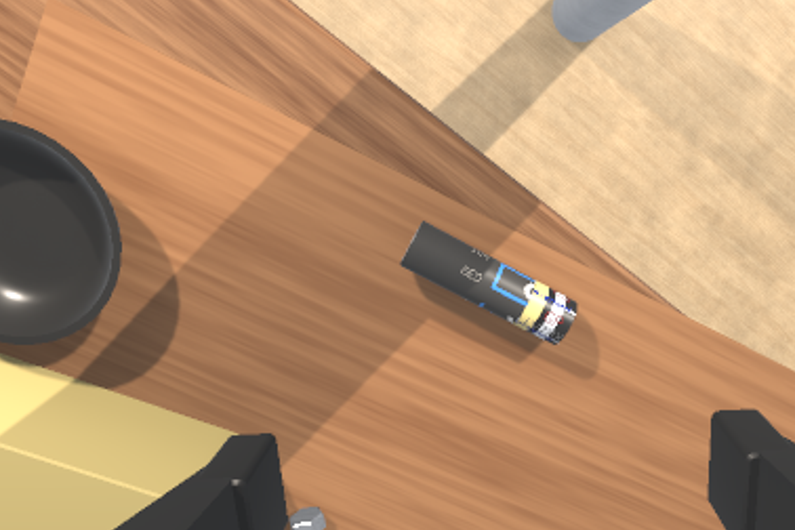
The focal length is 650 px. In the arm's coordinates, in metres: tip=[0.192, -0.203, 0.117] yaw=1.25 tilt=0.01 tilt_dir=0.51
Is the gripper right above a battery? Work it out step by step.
Battery: pixel (488, 284)
Going straight down, the gripper lands at: (484, 280)
Offset right in the image: about 0.002 m
Offset up in the image: about -0.002 m
Image right, in the arm's axes = (cos(yaw), sin(yaw)) = (cos(1.25), sin(1.25)) = (0.315, 0.949)
Image up, in the arm's axes = (-sin(yaw), cos(yaw)) = (-0.949, 0.315)
Move = offset right * image right + offset up * image up = 0.002 * (0.315, 0.949) + (-0.002) * (-0.949, 0.315) = (0.003, 0.001) m
New position = tip + move = (0.192, -0.203) + (0.003, 0.001) = (0.195, -0.202) m
Length of the move = sqrt(0.003^2 + 0.001^2) = 0.003 m
Lined up (within 0.02 m)? 0.003 < 0.02, so yes
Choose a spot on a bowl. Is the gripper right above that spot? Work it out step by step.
Bowl: pixel (3, 230)
Going straight down, the gripper lands at: (484, 280)
Offset right in the image: about -0.173 m
Offset up in the image: about 0.024 m
Image right, in the arm's axes = (cos(yaw), sin(yaw)) = (cos(1.25), sin(1.25)) = (0.315, 0.949)
Image up, in the arm's axes = (-sin(yaw), cos(yaw)) = (-0.949, 0.315)
Move = offset right * image right + offset up * image up = -0.173 * (0.315, 0.949) + 0.024 * (-0.949, 0.315) = (-0.077, -0.157) m
New position = tip + move = (0.192, -0.203) + (-0.077, -0.157) = (0.115, -0.360) m
Length of the move = sqrt((-0.077)^2 + (-0.157)^2) = 0.175 m
Lined up (within 0.02 m)? 0.175 >= 0.02, so no
